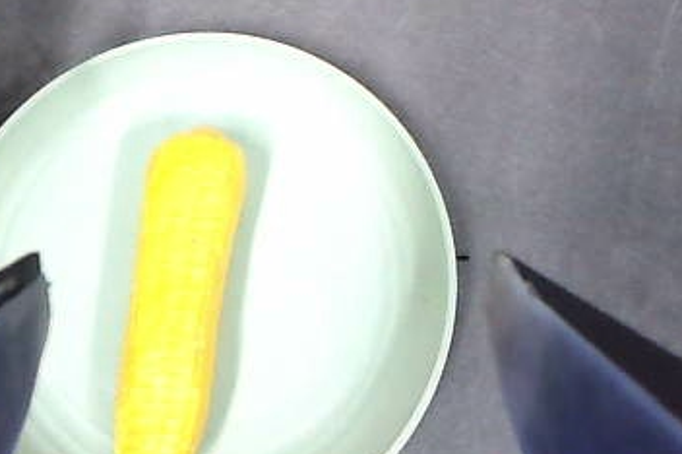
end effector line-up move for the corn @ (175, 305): Left by 3cm / down by 11cm.
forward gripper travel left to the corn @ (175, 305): 15cm.
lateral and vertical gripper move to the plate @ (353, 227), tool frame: Right by 4cm / down by 11cm.
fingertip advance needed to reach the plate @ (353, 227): 20cm.
